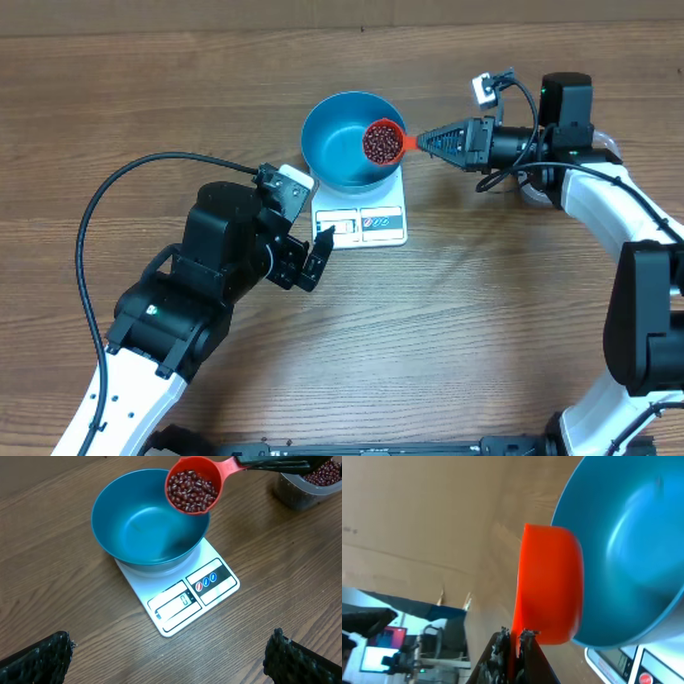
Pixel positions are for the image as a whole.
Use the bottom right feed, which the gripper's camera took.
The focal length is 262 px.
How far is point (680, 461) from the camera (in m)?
0.197
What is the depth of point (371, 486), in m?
0.850
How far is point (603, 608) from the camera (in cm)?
23.5
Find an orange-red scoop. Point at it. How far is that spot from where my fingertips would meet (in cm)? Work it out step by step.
Where the fingertips would meet: at (519, 646), depth ≈ 9.5 cm
Orange-red scoop: at (551, 584), depth ≈ 11.0 cm
Forward = object depth − fingertip depth = 11.0 − 9.5 = 1.5 cm
Right of the fingertips ≈ 1.3 cm
Down from the fingertips ≈ -2.1 cm
Total distance = √(forward² + right² + down²) = √(1.5² + 1.3² + (-2.1)²) = 2.9 cm
